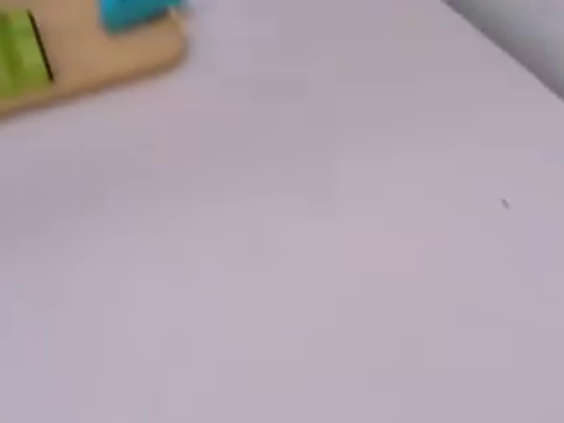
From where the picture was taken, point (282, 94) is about 18.2 in away.
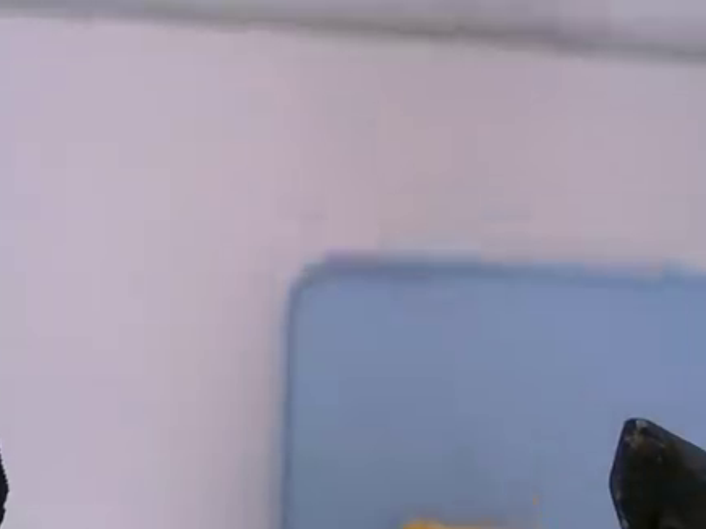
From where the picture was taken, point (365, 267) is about 14.0 in away.
